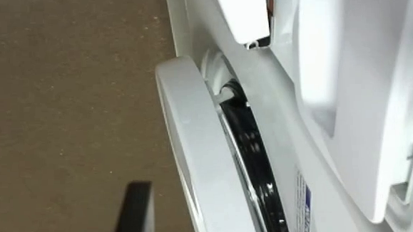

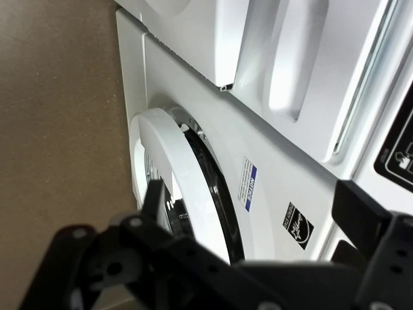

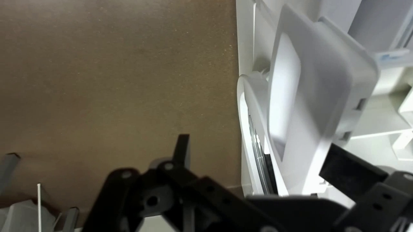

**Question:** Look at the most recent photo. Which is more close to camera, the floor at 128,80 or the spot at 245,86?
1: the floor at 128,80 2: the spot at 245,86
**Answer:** 2: the spot at 245,86

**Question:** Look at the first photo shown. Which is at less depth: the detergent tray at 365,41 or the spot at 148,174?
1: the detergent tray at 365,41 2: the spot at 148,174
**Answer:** 1: the detergent tray at 365,41

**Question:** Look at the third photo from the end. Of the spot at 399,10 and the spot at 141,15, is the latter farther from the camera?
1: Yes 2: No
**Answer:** 1: Yes

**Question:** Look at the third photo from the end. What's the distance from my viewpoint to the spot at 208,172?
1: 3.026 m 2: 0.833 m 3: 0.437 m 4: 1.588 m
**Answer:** 3: 0.437 m

